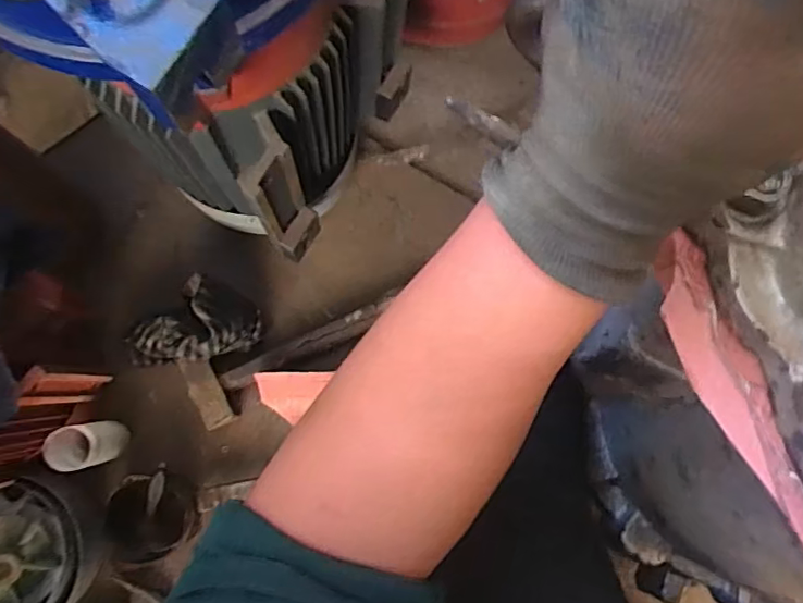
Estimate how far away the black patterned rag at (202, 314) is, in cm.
81.1
